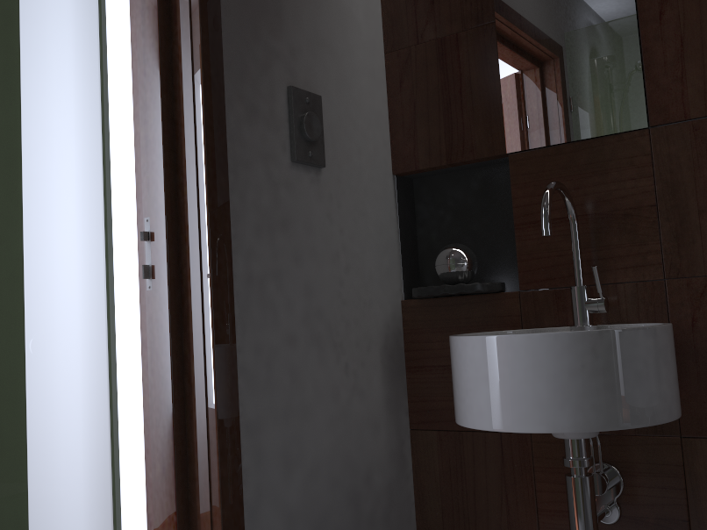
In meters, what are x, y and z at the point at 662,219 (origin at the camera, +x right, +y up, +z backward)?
(0.64, 0.09, -1.60)

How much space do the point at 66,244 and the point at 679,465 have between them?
1.55 meters

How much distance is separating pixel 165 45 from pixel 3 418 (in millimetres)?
1310

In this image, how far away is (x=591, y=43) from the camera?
1.69 metres

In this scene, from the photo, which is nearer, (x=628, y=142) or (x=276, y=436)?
(x=276, y=436)

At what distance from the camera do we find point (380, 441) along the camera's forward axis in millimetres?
1811

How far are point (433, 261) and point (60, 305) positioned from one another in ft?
5.82

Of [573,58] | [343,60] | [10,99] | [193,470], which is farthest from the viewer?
[343,60]

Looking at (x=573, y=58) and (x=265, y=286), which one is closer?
(x=265, y=286)

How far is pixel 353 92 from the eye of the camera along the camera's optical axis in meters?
1.86

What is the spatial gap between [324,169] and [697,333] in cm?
85

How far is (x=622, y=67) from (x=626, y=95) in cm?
6

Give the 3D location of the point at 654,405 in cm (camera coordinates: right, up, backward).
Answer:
(51, -24, -132)

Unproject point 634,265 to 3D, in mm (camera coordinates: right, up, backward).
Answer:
(589, -1, -1631)

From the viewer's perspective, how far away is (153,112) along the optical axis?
1.45 m

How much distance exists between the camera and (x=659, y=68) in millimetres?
1611

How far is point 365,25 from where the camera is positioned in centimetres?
193

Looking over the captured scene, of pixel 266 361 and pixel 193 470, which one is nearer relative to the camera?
pixel 193 470

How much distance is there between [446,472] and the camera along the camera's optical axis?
186cm

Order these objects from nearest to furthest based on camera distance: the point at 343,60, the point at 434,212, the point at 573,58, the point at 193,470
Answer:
the point at 193,470
the point at 573,58
the point at 343,60
the point at 434,212

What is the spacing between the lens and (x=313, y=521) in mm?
1582

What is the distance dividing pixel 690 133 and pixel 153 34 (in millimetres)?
1084

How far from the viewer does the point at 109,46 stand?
3257mm
